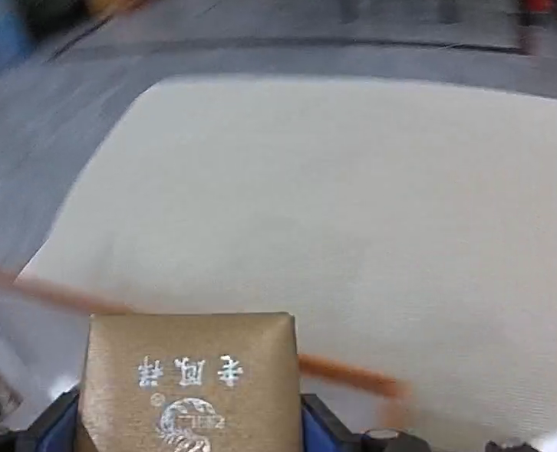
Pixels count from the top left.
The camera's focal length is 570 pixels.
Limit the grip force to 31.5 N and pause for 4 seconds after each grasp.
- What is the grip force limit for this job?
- 31.5 N
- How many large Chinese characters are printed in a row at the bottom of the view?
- Three characters.
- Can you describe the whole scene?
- A gold-brown box with upside-down Chinese writing is at the bottom of the view, between dark and blue parts that look like the gripper. Behind it is a large, plain beige surface with an orange-brown strip along its near side. The grey floor and the objects at the top edge are blurred.
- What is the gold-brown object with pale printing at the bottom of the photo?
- It is a box with Chinese characters and a round logo, seen upside down.
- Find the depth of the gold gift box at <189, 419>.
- 10.7 cm
